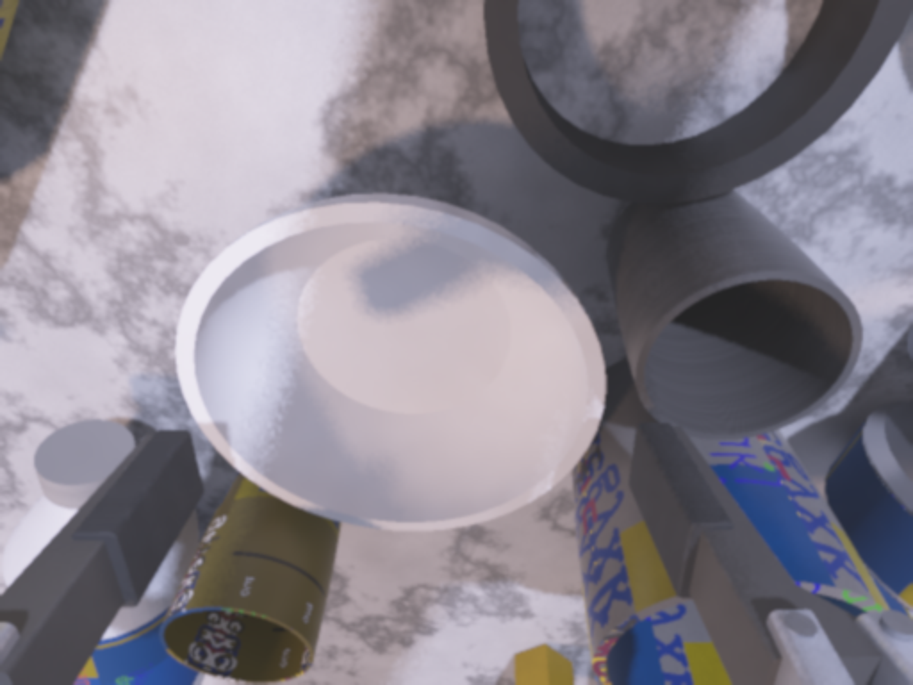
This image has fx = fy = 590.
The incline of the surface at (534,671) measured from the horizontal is 90 degrees.
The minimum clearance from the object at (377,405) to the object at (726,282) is 0.006 metres.
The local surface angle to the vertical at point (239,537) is 2 degrees.
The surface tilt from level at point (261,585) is 90 degrees.
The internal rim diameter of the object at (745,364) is 0.046 metres.
